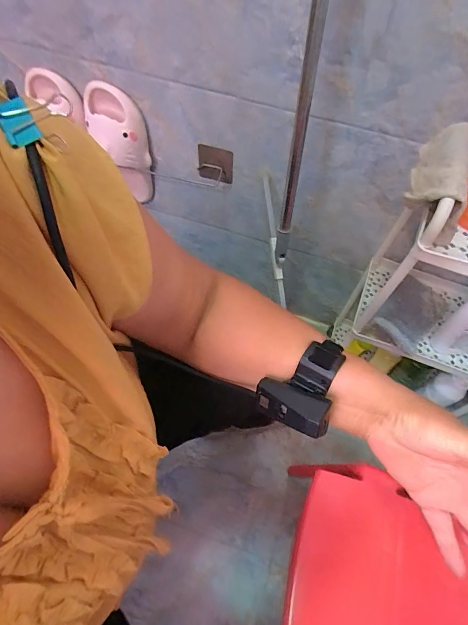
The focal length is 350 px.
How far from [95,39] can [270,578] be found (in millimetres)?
1055

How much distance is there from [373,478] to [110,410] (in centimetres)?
47.7

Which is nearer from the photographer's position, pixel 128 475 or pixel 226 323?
pixel 128 475

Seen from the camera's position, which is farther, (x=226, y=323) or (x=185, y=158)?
(x=185, y=158)

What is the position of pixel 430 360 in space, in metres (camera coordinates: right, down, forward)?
(0.362, 0.088, 0.639)

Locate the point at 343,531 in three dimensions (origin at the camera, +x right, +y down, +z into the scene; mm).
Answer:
(173, 345, 538)

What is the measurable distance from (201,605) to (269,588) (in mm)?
136

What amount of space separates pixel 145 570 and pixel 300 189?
2.679 feet

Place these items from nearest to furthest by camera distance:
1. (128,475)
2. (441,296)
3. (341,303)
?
(128,475), (441,296), (341,303)

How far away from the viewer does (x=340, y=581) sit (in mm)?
509

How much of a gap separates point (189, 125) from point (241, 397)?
0.535 metres

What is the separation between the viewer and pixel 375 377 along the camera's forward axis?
12.53 inches

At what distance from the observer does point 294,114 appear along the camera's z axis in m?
0.585

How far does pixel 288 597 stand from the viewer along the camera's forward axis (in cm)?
50.9

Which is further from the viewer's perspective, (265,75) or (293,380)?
(265,75)

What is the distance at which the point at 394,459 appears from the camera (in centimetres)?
30.5

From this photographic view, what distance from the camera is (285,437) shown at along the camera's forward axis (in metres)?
0.844

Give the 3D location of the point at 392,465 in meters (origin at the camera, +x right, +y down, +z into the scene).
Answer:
(0.142, 0.137, 0.307)

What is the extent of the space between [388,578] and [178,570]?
0.405 metres

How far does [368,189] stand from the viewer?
64.2cm

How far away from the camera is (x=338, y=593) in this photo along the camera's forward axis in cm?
50.1

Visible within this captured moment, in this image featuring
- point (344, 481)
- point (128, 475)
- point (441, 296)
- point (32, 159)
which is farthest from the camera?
point (441, 296)

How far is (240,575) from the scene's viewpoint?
2.262 feet
